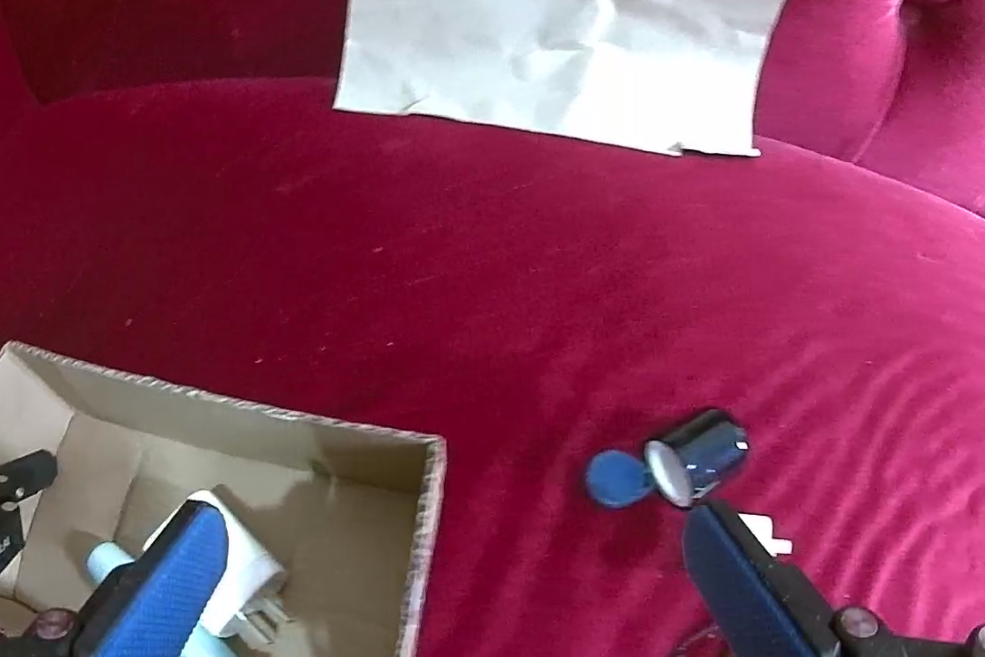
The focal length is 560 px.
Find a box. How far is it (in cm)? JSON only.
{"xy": [253, 432], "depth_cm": 20.8}
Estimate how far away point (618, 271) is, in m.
0.304
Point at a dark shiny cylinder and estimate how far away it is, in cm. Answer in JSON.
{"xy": [705, 450], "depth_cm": 22.1}
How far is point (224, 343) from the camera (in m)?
0.275
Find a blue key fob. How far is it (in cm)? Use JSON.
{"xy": [620, 479], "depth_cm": 24.5}
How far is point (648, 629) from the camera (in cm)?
21.6
